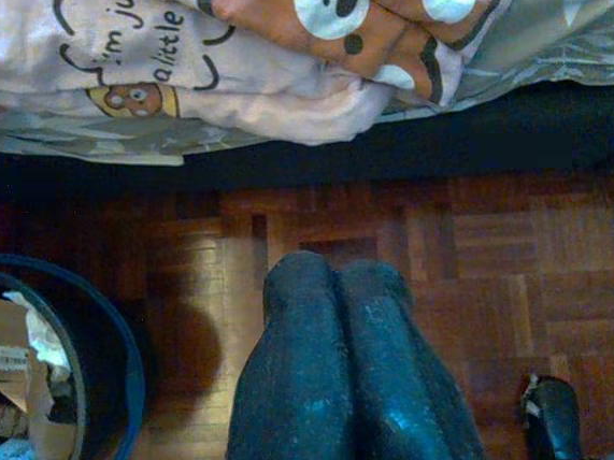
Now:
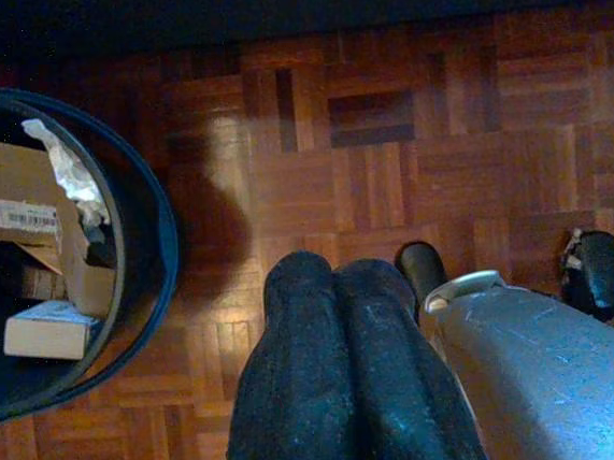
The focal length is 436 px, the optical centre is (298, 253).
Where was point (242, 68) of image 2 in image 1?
[221, 212]
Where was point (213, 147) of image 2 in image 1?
[190, 283]
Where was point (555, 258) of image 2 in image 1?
[515, 402]
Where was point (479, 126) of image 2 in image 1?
[438, 273]
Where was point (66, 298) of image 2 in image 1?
[26, 437]
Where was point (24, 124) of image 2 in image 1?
[6, 295]
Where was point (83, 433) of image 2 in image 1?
out of view
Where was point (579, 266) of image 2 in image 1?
[537, 413]
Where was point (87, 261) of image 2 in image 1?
[50, 417]
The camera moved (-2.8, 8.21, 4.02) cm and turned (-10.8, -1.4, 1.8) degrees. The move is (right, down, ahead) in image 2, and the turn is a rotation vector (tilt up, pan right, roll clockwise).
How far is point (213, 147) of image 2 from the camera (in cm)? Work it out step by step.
Same point in image 1: (190, 283)
Lens distortion: small
With the camera's turn undone = (190, 283) rotated by (10.8, 1.4, -1.8) degrees = (201, 204)
Shift in y = 204 - 147 = 57 px
Pixels from centre = 204 - 253 = -49 px
Depth = (focal length × move down - pixels from centre × move ahead) / shift = (436 × 8.21 - (-49) × 4.02) / 57 = (3579.56 - (-196.98)) / 57 = 3776.54 / 57 = 66.3 cm
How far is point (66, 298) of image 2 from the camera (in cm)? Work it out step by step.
Same point in image 1: (26, 437)
Lens distortion: small
With the camera's turn undone = (26, 437) rotated by (10.8, 1.4, -1.8) degrees = (60, 352)
Shift in y = 352 - 298 = 54 px
Pixels from centre = 352 - 253 = 99 px
Depth = (focal length × move down - pixels from centre × move ahead) / shift = (436 × 8.21 - 99 × 4.02) / 54 = (3579.56 - 397.98) / 54 = 3181.58 / 54 = 58.9 cm
